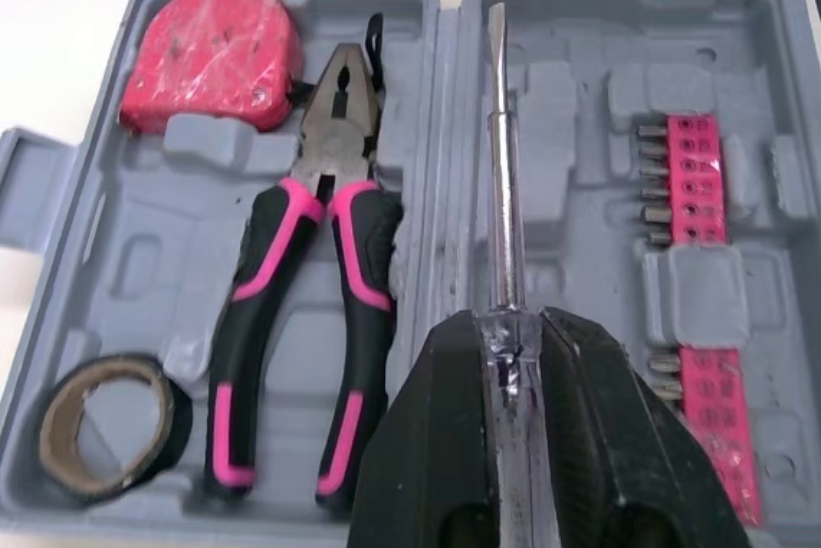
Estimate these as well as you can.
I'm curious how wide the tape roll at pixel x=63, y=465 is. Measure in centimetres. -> I'd estimate 4.2 centimetres.
